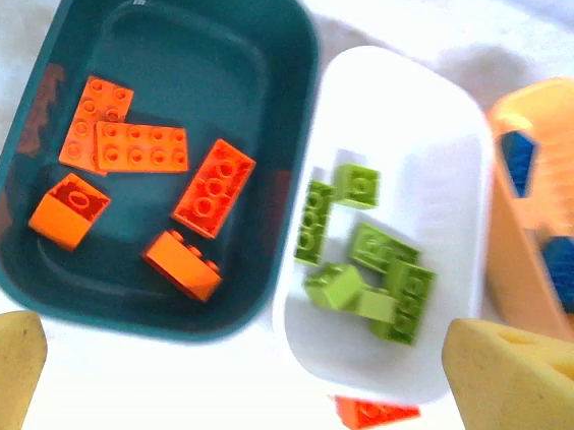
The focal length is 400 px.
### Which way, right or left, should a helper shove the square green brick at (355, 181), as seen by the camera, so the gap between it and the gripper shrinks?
Left.

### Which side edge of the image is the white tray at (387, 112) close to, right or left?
Right.

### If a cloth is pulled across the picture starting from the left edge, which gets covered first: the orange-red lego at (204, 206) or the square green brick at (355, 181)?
The orange-red lego.

